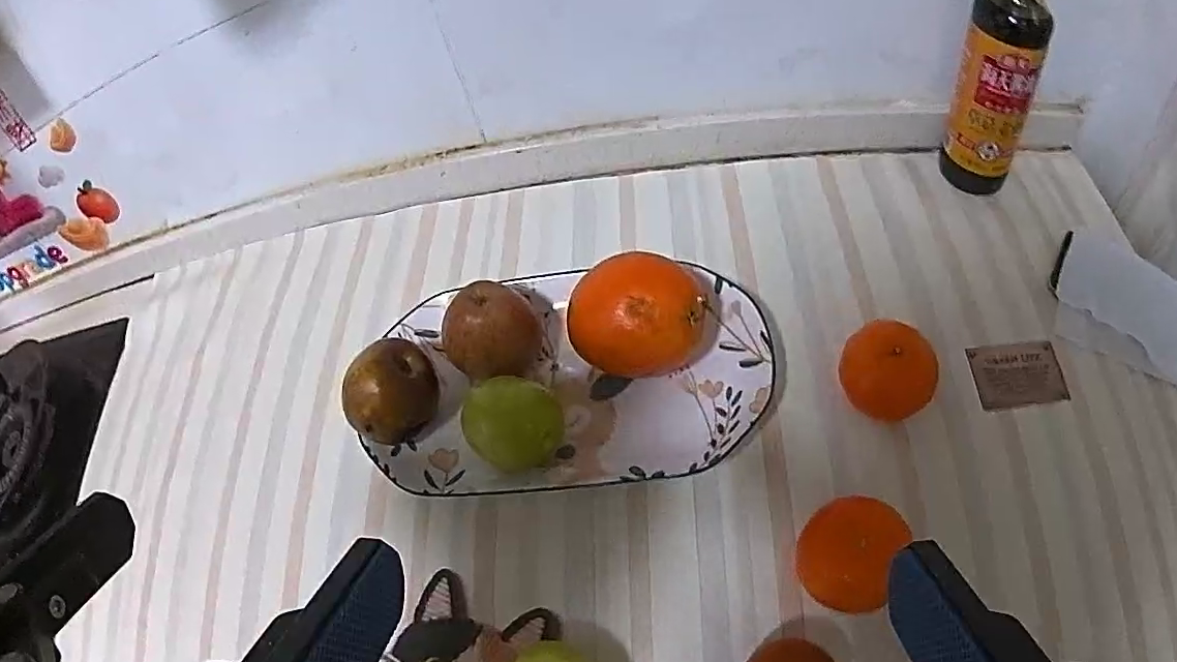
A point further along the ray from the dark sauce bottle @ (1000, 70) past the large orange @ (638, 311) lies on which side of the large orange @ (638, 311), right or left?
Left.

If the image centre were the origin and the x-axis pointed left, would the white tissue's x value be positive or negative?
Negative.

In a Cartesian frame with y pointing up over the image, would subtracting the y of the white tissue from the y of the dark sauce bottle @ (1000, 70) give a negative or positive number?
Positive.

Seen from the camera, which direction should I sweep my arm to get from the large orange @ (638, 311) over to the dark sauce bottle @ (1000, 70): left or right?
Right.

